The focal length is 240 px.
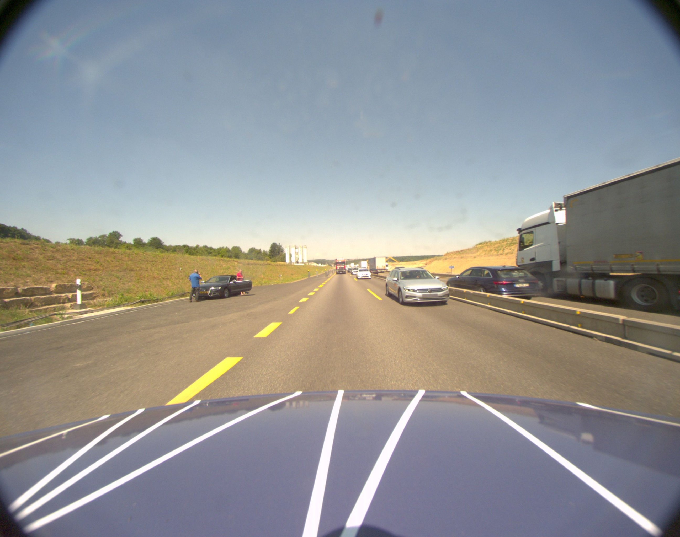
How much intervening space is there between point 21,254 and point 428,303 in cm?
1854

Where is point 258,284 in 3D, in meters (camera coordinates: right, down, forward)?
(-9.36, 1.55, 26.80)

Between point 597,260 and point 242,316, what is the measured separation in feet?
40.5

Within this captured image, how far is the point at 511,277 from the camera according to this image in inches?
311

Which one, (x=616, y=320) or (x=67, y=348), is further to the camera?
(x=616, y=320)

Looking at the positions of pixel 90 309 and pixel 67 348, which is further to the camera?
pixel 90 309

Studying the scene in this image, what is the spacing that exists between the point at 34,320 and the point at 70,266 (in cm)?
536

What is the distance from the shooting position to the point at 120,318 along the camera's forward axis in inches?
372

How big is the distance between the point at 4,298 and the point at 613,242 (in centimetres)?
2085

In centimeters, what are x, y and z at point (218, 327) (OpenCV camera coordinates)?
(-374, 171, 727)

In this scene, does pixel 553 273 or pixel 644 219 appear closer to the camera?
pixel 644 219

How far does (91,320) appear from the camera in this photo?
29.4 feet

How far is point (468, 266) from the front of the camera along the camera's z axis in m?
68.5

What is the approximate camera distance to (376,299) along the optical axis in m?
12.1

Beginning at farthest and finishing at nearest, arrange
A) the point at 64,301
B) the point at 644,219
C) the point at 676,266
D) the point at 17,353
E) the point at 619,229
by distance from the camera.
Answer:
the point at 64,301 → the point at 619,229 → the point at 644,219 → the point at 676,266 → the point at 17,353

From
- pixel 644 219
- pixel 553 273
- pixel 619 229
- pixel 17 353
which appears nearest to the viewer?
pixel 17 353

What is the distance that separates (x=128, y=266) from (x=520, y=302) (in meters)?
20.9

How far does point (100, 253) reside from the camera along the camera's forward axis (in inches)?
585

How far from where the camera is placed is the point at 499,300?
731 cm

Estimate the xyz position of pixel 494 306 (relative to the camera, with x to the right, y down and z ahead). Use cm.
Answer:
(485, 111, 758)

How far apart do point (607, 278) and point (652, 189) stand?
3.66 metres

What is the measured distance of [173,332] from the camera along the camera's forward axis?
6894mm

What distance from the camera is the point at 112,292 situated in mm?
12295
